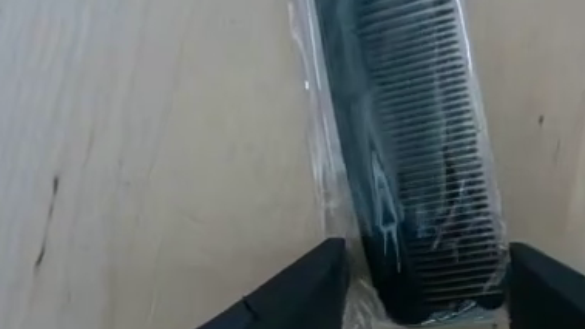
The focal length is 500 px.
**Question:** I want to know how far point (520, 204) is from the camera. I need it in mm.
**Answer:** Looks like 102 millimeters.

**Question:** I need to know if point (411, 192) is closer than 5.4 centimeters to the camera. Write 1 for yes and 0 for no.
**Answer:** 0

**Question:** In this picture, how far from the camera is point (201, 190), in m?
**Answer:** It's 0.113 meters away.

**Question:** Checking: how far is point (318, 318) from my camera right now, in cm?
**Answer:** The depth is 7.9 centimeters.

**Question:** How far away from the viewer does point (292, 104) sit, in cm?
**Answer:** Point (292, 104) sits about 11.2 centimeters away.

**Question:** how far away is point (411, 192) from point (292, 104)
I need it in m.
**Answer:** It's about 0.033 meters.

